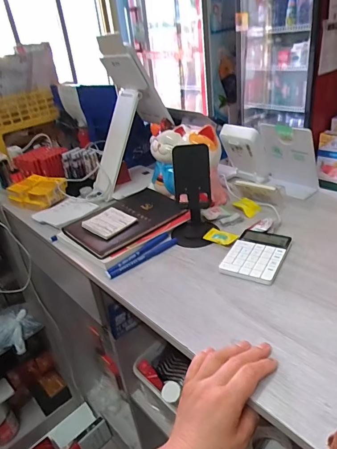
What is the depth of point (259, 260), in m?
0.57
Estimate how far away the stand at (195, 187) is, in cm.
62.0
